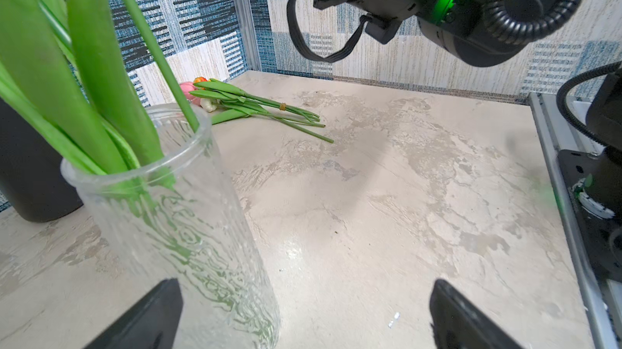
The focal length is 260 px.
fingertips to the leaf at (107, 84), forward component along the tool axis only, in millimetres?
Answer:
Around 43 mm forward.
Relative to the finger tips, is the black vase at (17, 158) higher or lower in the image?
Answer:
The black vase at (17, 158) is higher in the image.
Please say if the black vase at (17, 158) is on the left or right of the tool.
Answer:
Hmm, left.
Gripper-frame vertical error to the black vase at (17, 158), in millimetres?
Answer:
It's 73 mm down in the gripper's frame.
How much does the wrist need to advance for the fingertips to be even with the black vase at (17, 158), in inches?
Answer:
That'd be 8.9 in.
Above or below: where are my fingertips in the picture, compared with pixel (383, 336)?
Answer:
In the picture, the fingertips are above pixel (383, 336).
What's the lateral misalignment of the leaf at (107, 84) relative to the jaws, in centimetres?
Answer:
For the leaf at (107, 84): 7.7 cm left.
